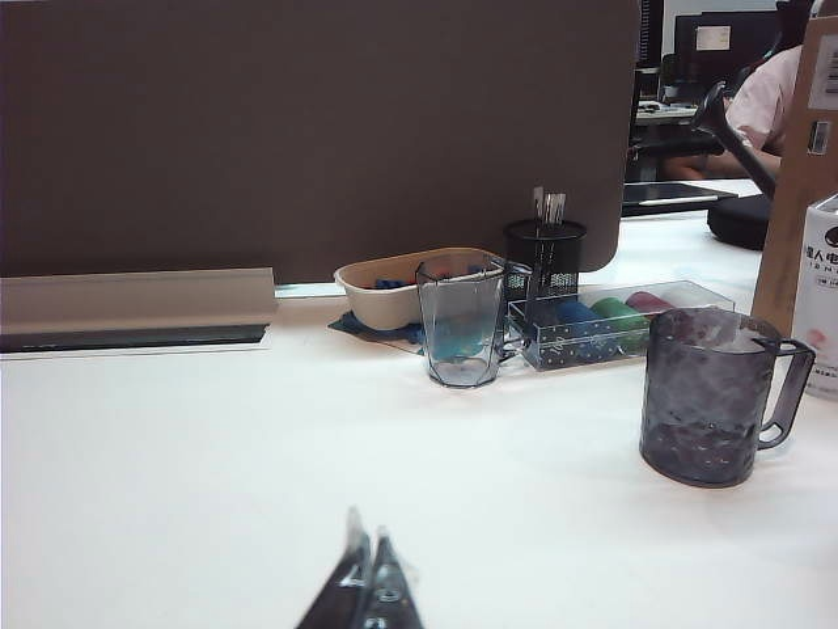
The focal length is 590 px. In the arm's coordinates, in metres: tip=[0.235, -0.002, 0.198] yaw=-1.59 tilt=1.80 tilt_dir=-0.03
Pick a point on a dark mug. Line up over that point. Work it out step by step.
Dark mug: pixel (706, 395)
Going straight down, the gripper lands: below the image
Error right in the image ≈ 0.172 m
Error up in the image ≈ 0.258 m
Image right, in the arm's axes = (cos(yaw), sin(yaw)) = (cos(-1.59), sin(-1.59)) = (-0.019, -1.000)
Image up, in the arm's axes = (-sin(yaw), cos(yaw)) = (1.000, -0.019)
Move = error right × image right + error up × image up = 0.172 × (-0.019, -1.000) + 0.258 × (1.000, -0.019) = (0.255, -0.177) m
Target = tip + move = (0.235, -0.002) + (0.255, -0.177) = (0.490, -0.179) m
Length of the move = √(0.255² + (-0.177)²) = 0.310 m
Lined up before the move (within 0.02 m)? 0.310 ≥ 0.02, so no
